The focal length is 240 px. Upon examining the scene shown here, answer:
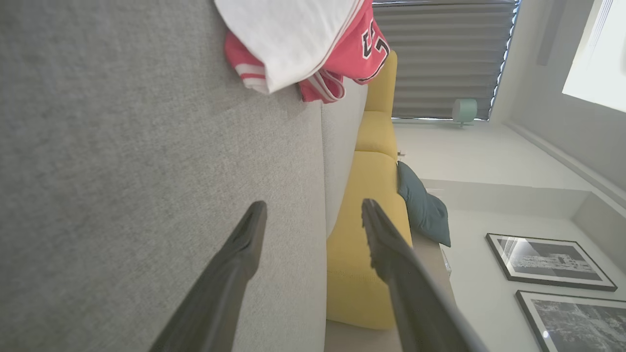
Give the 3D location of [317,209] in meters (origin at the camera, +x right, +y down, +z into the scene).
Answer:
(0.008, 0.038, 0.385)

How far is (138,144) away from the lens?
0.10 m

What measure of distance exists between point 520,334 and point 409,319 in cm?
164.4

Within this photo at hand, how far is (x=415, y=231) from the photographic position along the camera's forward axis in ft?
4.67

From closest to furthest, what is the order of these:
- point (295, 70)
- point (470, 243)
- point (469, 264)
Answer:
point (295, 70), point (469, 264), point (470, 243)

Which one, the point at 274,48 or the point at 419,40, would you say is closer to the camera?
the point at 274,48

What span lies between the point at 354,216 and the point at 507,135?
9.766ft

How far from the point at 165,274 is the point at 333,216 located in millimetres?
737

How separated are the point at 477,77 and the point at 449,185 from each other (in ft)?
7.13

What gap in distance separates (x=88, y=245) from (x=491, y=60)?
164.06 inches

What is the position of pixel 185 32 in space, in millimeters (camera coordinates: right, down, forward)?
(-62, -75, 113)

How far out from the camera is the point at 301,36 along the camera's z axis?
15.4cm

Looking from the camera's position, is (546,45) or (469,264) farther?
(546,45)

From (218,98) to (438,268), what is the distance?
1.34 meters

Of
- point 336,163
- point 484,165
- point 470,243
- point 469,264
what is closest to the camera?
point 336,163

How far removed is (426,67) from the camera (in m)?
3.25

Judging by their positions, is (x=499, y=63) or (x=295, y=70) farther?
(x=499, y=63)

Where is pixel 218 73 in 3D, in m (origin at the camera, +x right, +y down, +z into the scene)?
(-0.054, -0.065, 0.136)

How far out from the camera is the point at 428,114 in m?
3.55

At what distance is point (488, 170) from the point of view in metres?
2.11

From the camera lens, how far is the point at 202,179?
13.4 centimetres

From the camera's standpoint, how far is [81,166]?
0.08 metres

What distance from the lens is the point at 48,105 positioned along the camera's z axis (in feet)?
0.23
